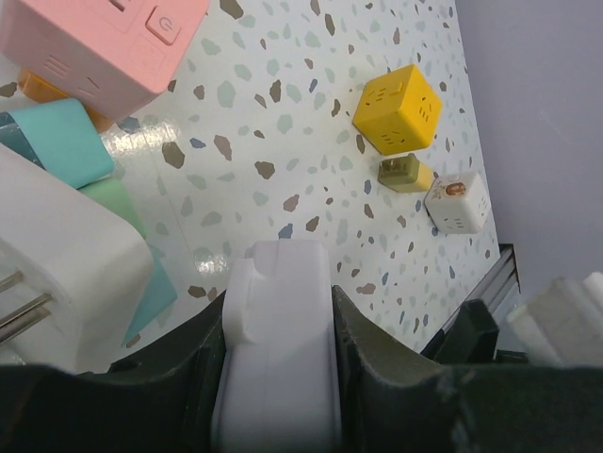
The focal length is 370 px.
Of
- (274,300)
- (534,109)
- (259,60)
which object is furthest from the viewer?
(534,109)

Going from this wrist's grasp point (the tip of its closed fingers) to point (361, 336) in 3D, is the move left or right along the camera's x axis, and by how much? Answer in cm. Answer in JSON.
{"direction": "right", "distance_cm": 2.1}

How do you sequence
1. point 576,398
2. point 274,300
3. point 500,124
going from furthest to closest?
point 500,124, point 274,300, point 576,398

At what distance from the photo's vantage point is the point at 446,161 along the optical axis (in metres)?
0.51

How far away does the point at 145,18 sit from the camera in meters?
0.15

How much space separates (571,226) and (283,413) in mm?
652

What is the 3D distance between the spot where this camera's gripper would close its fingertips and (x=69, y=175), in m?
0.12

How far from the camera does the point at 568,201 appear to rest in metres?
0.57

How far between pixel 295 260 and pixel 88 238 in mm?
67

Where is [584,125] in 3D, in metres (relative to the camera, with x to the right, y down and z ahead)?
(0.393, -0.147, 0.515)

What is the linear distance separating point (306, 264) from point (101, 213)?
2.85 inches

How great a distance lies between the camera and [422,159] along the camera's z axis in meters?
0.47

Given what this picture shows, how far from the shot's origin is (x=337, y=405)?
0.09 meters

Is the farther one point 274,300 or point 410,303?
point 410,303

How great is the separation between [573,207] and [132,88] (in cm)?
63.5

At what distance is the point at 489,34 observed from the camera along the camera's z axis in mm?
548

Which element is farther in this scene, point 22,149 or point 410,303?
point 410,303

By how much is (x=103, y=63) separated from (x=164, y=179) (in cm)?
10.7

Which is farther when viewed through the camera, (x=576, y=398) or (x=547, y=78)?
(x=547, y=78)

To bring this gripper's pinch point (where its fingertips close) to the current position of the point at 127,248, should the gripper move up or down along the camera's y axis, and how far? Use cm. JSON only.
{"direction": "up", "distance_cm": 1.8}

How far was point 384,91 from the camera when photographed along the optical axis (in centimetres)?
36.3

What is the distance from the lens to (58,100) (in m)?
0.17

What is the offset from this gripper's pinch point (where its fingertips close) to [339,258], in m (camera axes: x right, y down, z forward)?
(0.040, 0.004, 0.214)

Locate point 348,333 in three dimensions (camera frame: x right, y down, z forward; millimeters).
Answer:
(10, 26, 92)

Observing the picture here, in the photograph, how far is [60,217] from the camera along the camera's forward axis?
0.12 m

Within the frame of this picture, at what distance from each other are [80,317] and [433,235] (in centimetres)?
43.8

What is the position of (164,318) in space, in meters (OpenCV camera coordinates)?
(-0.097, 0.060, 0.247)
